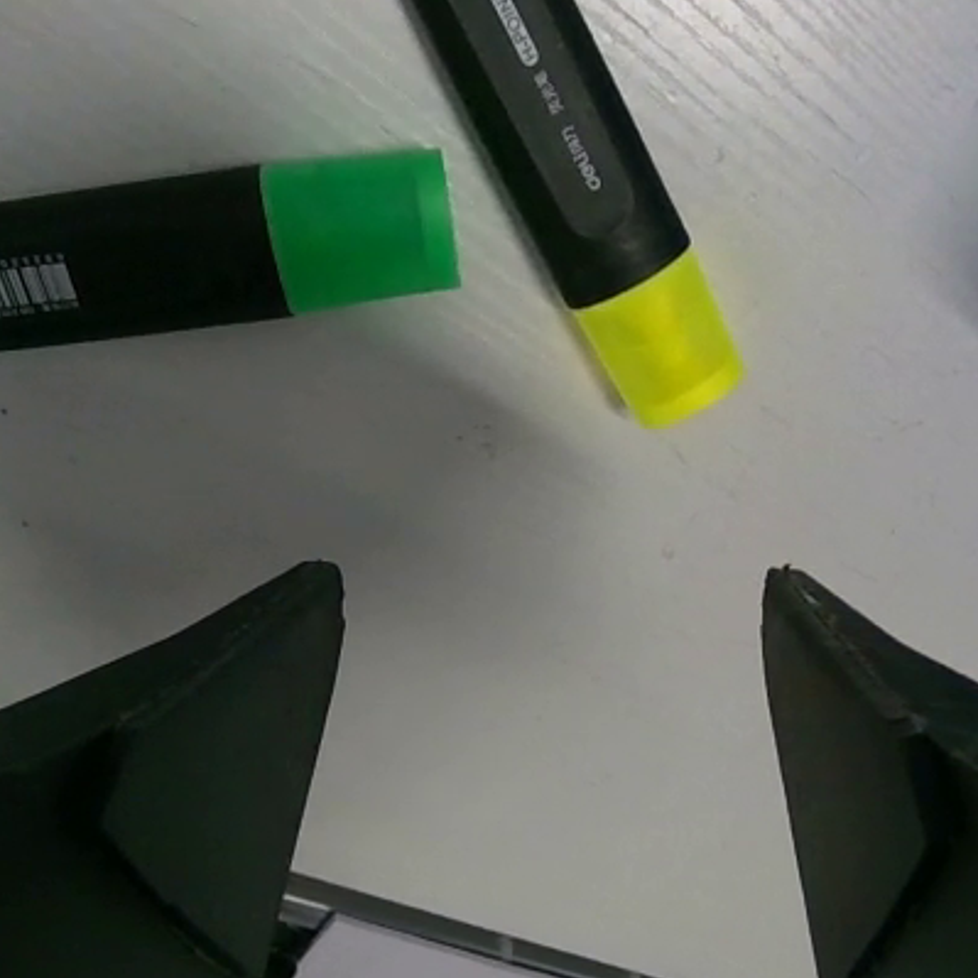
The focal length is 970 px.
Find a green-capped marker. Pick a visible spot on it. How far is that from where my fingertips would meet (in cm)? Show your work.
Where the fingertips would meet: at (547, 586), depth ≈ 14.9 cm
Green-capped marker: at (138, 275), depth ≈ 16.6 cm
Ahead = object depth - fingertip depth = 16.6 - 14.9 = 1.7 cm
Right of the fingertips ≈ -7.1 cm
Down from the fingertips ≈ -5.2 cm
Distance = sqrt(ahead^2 + right^2 + down^2) = sqrt(1.7^2 + (-7.1)^2 + (-5.2)^2) = 9.0 cm
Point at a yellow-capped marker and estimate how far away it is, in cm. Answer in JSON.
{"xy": [564, 138], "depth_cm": 17.1}
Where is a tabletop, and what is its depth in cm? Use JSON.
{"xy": [920, 28], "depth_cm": 18.9}
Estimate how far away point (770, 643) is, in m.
0.138
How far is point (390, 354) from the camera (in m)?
0.197
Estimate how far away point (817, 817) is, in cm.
11.1
